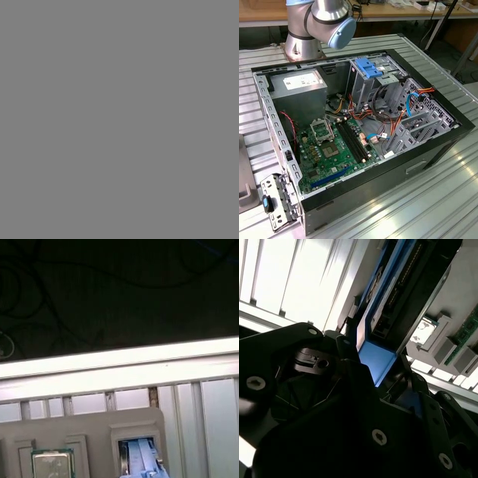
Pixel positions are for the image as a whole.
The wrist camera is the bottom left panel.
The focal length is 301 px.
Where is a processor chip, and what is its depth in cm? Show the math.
Position in the image: (53, 469)
Opposite edges: (31, 472), (73, 469)
Size in the image = sqrt((73 - 31)**2 + (472 - 469)**2) = 42 px
True size ~ 3.6 cm
Depth = focal length * true size / size in the image = 301 * 3.6 / 42 = 25.8 cm
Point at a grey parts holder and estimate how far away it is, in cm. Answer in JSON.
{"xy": [101, 432], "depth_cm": 27.0}
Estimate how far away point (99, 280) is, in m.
1.084
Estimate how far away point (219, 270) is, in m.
1.085
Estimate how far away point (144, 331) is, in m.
1.094
